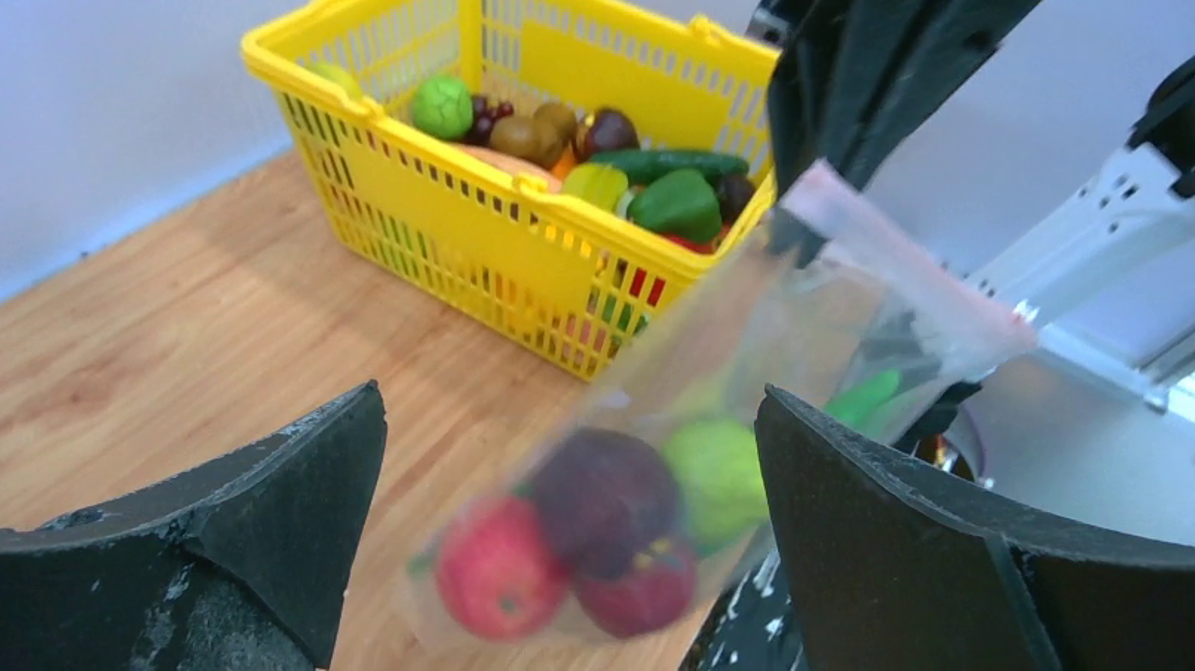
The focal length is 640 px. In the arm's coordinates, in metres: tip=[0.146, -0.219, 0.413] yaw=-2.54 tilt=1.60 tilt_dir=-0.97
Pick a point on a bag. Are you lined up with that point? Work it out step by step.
Bag: at (769, 330)
Where the gripper would land if lowered vertically: below the image
Offset right in the image: about 0.069 m
Offset up in the image: about 0.055 m
Image right, in the arm's axes = (cos(yaw), sin(yaw)) = (cos(-2.54), sin(-2.54)) = (-0.824, -0.566)
Image up, in the arm's axes = (-sin(yaw), cos(yaw)) = (0.566, -0.824)
Move = offset right * image right + offset up * image up = 0.069 * (-0.824, -0.566) + 0.055 * (0.566, -0.824) = (-0.026, -0.084) m
New position = tip + move = (0.146, -0.219) + (-0.026, -0.084) = (0.120, -0.303) m
Length of the move = sqrt((-0.026)^2 + (-0.084)^2) = 0.088 m
Lined up (within 0.02 m)? 0.088 >= 0.02, so no
